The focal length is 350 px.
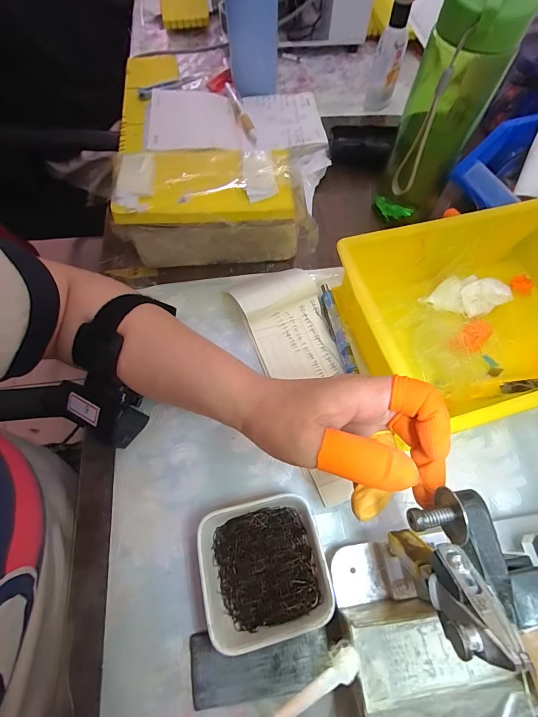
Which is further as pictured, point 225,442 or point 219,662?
point 225,442

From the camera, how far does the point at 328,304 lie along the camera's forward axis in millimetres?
339

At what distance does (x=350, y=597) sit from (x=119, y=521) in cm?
17.4

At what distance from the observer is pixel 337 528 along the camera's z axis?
26.8 centimetres

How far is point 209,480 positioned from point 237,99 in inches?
20.58

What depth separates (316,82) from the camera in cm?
55.5

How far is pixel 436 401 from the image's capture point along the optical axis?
0.569 ft

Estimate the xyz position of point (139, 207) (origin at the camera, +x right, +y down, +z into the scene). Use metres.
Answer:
(-0.109, -0.128, 0.298)

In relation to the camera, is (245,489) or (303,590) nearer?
(303,590)

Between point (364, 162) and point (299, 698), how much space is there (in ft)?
1.66

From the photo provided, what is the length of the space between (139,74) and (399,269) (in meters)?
0.57

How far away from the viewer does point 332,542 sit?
26.5 cm

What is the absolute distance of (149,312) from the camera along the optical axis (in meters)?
0.26

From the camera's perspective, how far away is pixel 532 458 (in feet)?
0.97

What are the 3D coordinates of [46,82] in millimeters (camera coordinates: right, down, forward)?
(-501, -625, 797)

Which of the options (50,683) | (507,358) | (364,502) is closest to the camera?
(364,502)

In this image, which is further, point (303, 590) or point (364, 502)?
point (303, 590)

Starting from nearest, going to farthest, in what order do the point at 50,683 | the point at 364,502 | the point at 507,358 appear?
the point at 364,502 < the point at 50,683 < the point at 507,358

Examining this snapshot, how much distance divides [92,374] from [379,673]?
0.27m

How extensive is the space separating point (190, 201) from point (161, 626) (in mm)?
321

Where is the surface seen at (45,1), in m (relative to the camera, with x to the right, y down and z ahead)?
(-0.393, -0.630, 0.621)

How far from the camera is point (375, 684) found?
0.686 feet

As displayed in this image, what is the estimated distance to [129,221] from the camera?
0.30 meters
